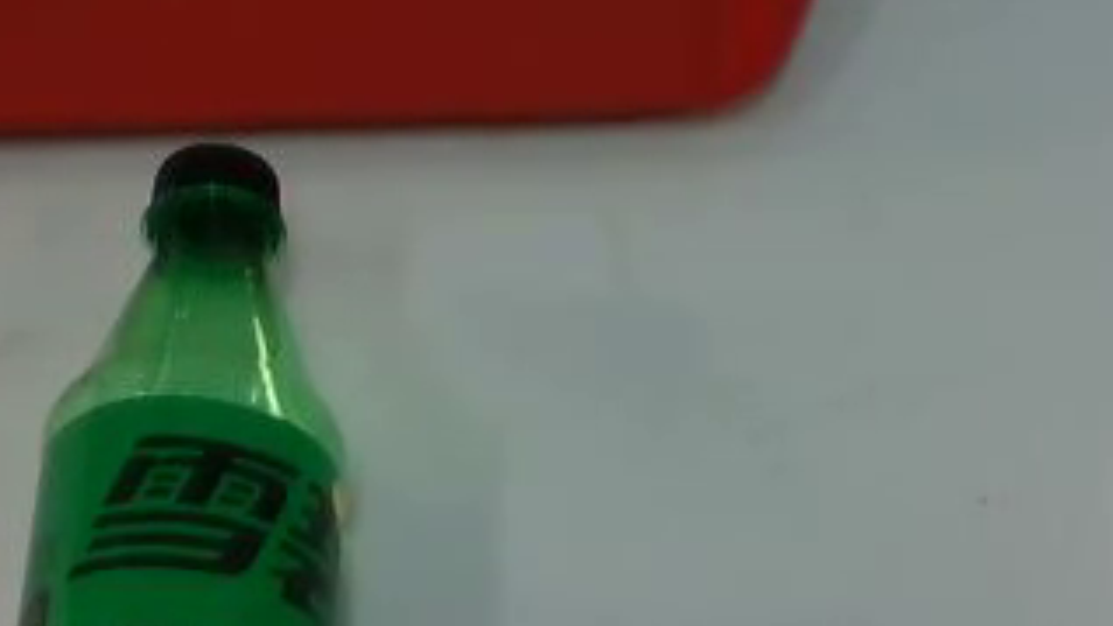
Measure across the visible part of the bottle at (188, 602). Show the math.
True size ≈ 5.6 cm
Edge pixels: (26, 589), (330, 614)
Size in the image = √((330 - 26)² + (614 - 589)²) = 305 px
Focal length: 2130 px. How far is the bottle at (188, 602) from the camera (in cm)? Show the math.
Depth = focal length × true size / size in the image = 2130 × 5.6 / 305 = 39.1 cm
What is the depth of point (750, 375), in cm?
48.0
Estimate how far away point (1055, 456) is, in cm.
46.2
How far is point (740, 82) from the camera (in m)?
0.530
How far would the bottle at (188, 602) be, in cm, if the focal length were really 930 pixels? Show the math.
Depth = focal length × true size / size in the image = 930 × 5.6 / 305 = 17.1 cm
